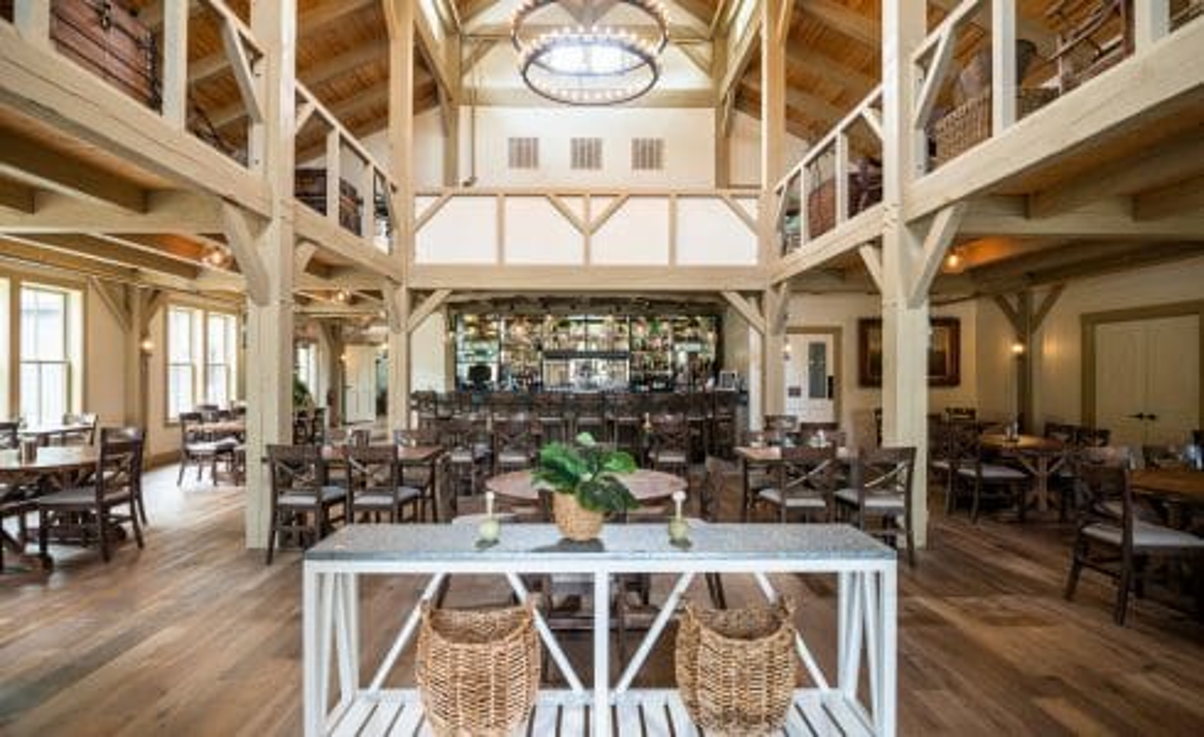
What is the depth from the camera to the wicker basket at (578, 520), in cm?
249.2
